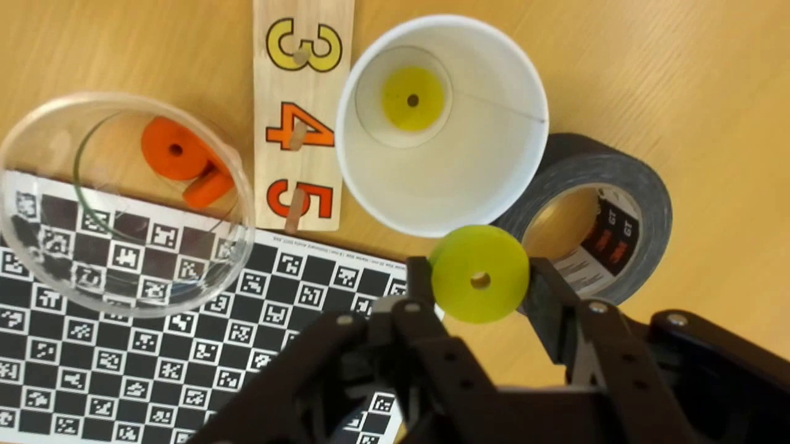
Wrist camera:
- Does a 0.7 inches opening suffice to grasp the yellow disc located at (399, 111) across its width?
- no
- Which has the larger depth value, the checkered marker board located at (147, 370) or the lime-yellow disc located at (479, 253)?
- Probably the checkered marker board.
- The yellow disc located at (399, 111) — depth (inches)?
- Roughly 10.9 inches.
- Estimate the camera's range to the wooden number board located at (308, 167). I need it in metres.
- 0.278 metres or so.
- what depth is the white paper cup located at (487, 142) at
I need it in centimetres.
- The white paper cup located at (487, 142) sits about 23.2 centimetres away.
